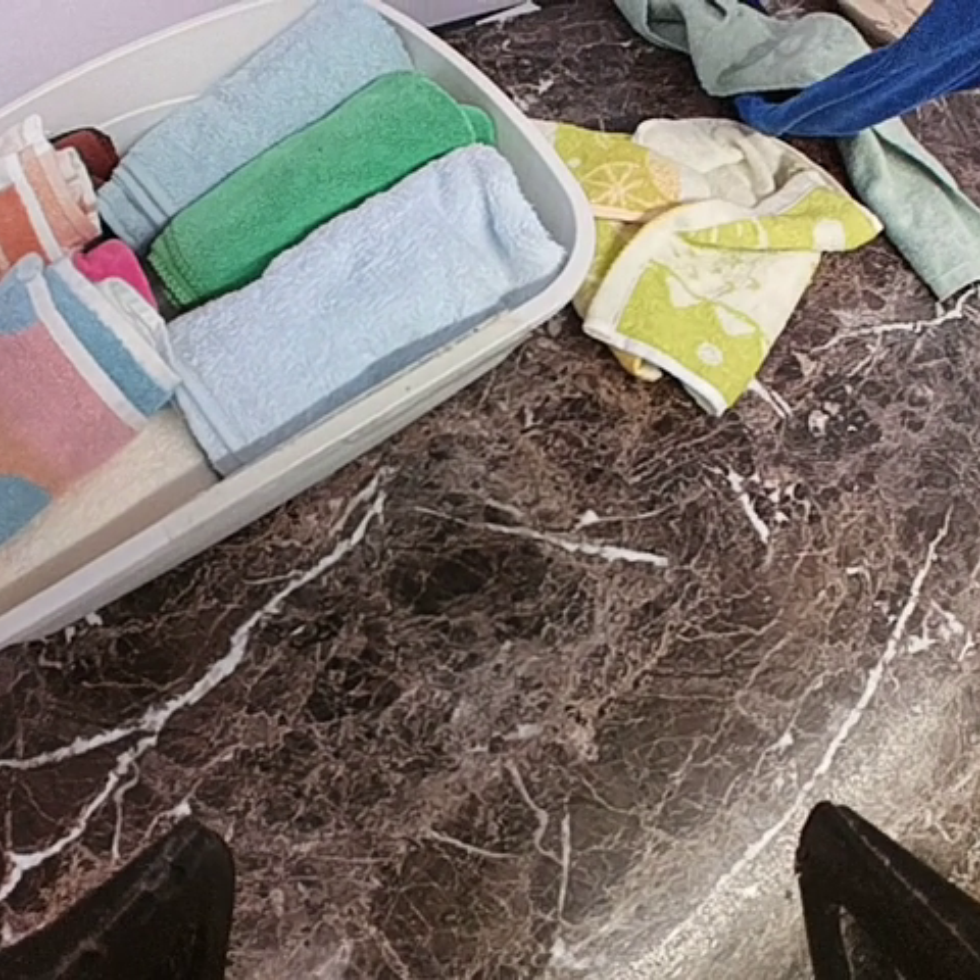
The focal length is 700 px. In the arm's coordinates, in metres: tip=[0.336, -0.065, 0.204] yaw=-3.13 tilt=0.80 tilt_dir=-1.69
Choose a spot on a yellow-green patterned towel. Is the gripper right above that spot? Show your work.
Yellow-green patterned towel: pixel (719, 219)
Where the gripper would land: (453, 795)
Offset right in the picture ~ 0.133 m
Offset up in the picture ~ 0.274 m
Picture right, in the arm's axes = (cos(yaw), sin(yaw)) = (cos(-3.13), sin(-3.13)) = (-1.000, -0.012)
Picture up, in the arm's axes = (-sin(yaw), cos(yaw)) = (0.012, -1.000)
Move = offset right * picture right + offset up * picture up = 0.133 * (-1.000, -0.012) + 0.274 * (0.012, -1.000) = (-0.130, -0.276) m
Target = tip + move = (0.336, -0.065) + (-0.130, -0.276) = (0.206, -0.341) m
Length of the move = sqrt((-0.130)**2 + (-0.276)**2) = 0.305 m
Lined up (within 0.02 m)? 0.305 >= 0.02, so no
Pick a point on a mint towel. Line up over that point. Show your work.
Mint towel: pixel (399, 123)
Where the gripper would land: (453, 795)
Offset right in the picture ~ -0.033 m
Offset up in the picture ~ 0.270 m
Picture right, in the arm's axes = (cos(yaw), sin(yaw)) = (cos(-3.13), sin(-3.13)) = (-1.000, -0.012)
Picture up, in the arm's axes = (-sin(yaw), cos(yaw)) = (0.012, -1.000)
Move = offset right * picture right + offset up * picture up = -0.033 * (-1.000, -0.012) + 0.270 * (0.012, -1.000) = (0.036, -0.270) m
Target = tip + move = (0.336, -0.065) + (0.036, -0.270) = (0.372, -0.335) m
Length of the move = sqrt(0.036**2 + (-0.270)**2) = 0.272 m
Lined up before the move (within 0.02 m)? 0.272 >= 0.02, so no
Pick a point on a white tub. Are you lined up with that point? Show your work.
White tub: pixel (121, 92)
Where the gripper would land: (453, 795)
Offset right in the picture ~ -0.198 m
Offset up in the picture ~ 0.339 m
Picture right, in the arm's axes = (cos(yaw), sin(yaw)) = (cos(-3.13), sin(-3.13)) = (-1.000, -0.012)
Picture up, in the arm's axes = (-sin(yaw), cos(yaw)) = (0.012, -1.000)
Move = offset right * picture right + offset up * picture up = -0.198 * (-1.000, -0.012) + 0.339 * (0.012, -1.000) = (0.202, -0.337) m
Target = tip + move = (0.336, -0.065) + (0.202, -0.337) = (0.538, -0.402) m
Length of the move = sqrt(0.202**2 + (-0.337)**2) = 0.393 m
Lined up (within 0.02 m)? 0.393 >= 0.02, so no
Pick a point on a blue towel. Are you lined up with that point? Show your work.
Blue towel: pixel (448, 250)
Where the gripper would land: (453, 795)
Offset right in the picture ~ -0.009 m
Offset up in the picture ~ 0.199 m
Picture right, in the arm's axes = (cos(yaw), sin(yaw)) = (cos(-3.13), sin(-3.13)) = (-1.000, -0.012)
Picture up, in the arm's axes = (-sin(yaw), cos(yaw)) = (0.012, -1.000)
Move = offset right * picture right + offset up * picture up = -0.009 * (-1.000, -0.012) + 0.199 * (0.012, -1.000) = (0.011, -0.199) m
Target = tip + move = (0.336, -0.065) + (0.011, -0.199) = (0.347, -0.264) m
Length of the move = sqrt(0.011**2 + (-0.199)**2) = 0.199 m
Lined up (within 0.02 m)? 0.199 >= 0.02, so no
